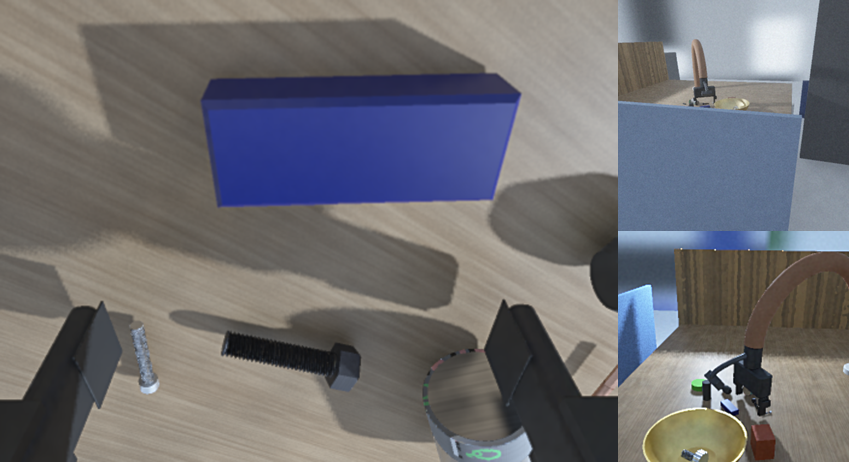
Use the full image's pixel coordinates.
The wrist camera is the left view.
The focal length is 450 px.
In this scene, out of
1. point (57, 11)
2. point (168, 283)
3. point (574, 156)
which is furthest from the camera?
point (168, 283)

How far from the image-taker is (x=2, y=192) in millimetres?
109

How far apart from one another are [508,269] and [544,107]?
0.048 metres

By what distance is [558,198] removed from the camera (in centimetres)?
11.5

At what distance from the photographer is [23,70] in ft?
0.303

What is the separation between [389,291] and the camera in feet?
0.436

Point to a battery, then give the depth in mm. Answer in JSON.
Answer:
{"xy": [471, 412], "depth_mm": 132}

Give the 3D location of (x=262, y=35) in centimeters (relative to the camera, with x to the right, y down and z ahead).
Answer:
(-0.9, -3.9, 9.0)

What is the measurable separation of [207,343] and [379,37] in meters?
0.104

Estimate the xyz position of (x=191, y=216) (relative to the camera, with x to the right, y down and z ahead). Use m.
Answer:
(-0.030, -0.004, 0.115)

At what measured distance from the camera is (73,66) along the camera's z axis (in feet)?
0.302

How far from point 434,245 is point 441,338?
4.0 centimetres

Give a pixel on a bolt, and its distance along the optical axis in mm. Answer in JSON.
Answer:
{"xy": [298, 358], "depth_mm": 137}

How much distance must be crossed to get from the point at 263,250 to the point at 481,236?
0.059m

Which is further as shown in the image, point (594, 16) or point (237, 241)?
point (237, 241)

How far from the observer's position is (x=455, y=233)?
12.1 centimetres

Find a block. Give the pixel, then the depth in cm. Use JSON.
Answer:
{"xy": [357, 139], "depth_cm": 8.7}

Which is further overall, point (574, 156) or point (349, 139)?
point (574, 156)

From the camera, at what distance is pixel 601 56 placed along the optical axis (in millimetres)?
94

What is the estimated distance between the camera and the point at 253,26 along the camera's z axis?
0.291ft
